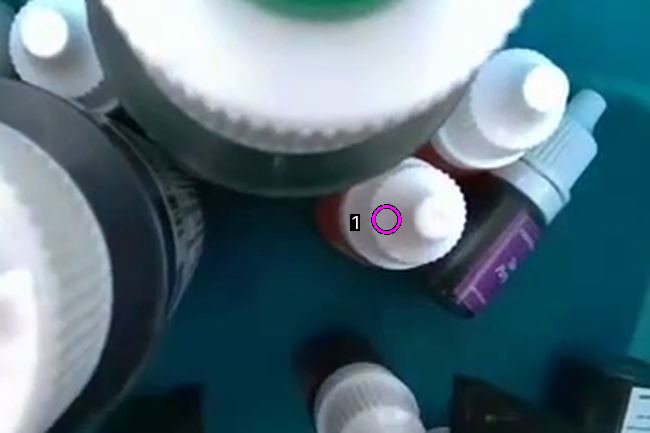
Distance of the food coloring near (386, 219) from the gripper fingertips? 3.6 centimetres
